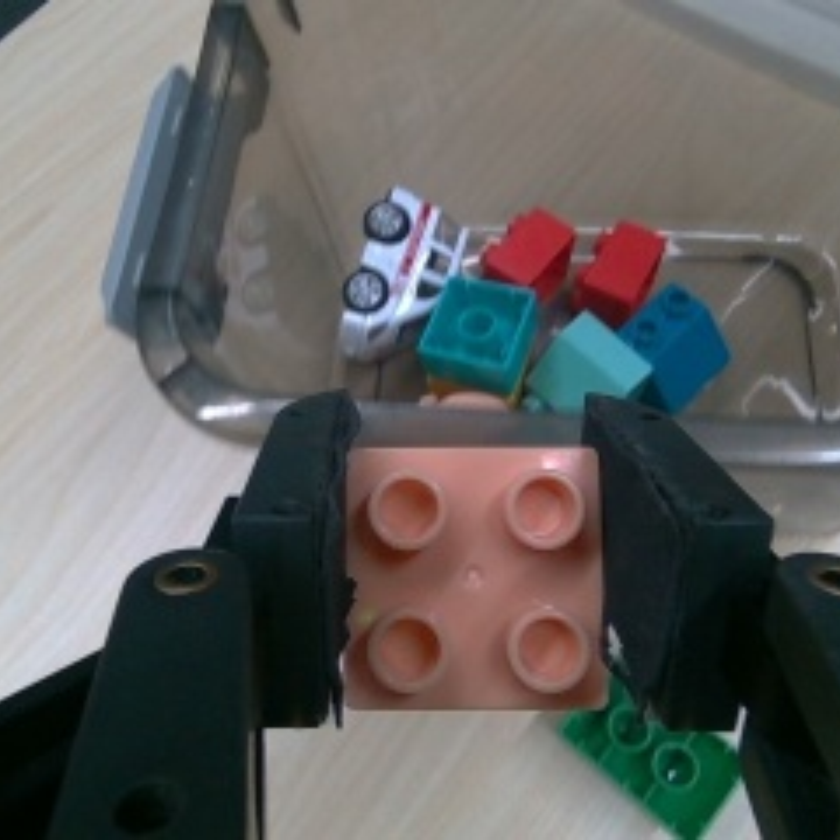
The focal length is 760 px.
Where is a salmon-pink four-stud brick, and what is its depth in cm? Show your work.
Position in the image: (470, 519)
Edges: (476, 449), (476, 708)
Apparent size = 708 − 449 = 259 px
Actual size ≈ 3.3 cm
Depth = focal length × actual size / apparent size = 760 × 3.3 / 259 = 9.7 cm
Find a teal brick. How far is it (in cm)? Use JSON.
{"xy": [589, 362], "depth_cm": 26.2}
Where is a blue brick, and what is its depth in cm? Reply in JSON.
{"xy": [673, 334], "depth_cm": 26.3}
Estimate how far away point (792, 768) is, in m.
0.068
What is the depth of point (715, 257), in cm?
30.9
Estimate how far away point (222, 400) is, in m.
0.165
